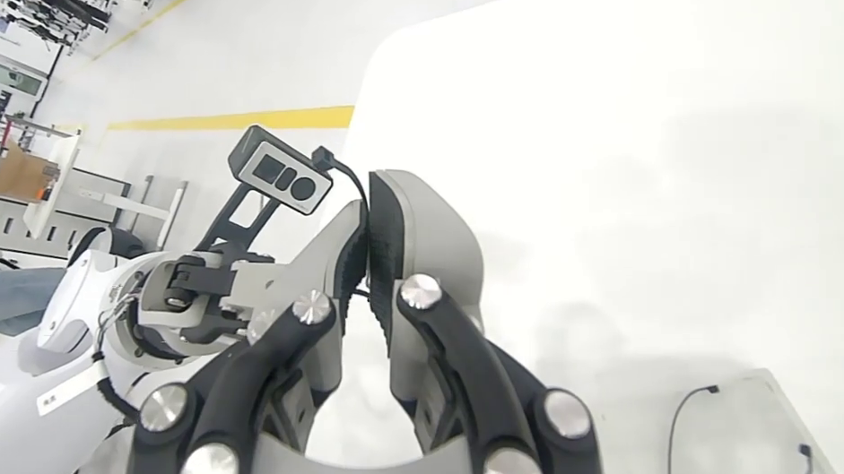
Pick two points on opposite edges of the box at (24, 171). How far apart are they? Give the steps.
True size ≈ 26.6 cm
Edges: (8, 198), (35, 156)
Size in pixels = √((35 - 8)² + (198 - 156)²) = 50 px
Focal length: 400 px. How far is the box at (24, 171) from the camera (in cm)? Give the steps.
Depth = focal length × true size / size in pixels = 400 × 26.6 / 50 = 212.8 cm
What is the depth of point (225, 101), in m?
2.609
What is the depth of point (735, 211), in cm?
24.3
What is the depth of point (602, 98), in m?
0.318
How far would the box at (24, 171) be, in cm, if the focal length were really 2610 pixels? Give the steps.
Depth = focal length × true size / size in pixels = 2610 × 26.6 / 50 = 1388.5 cm
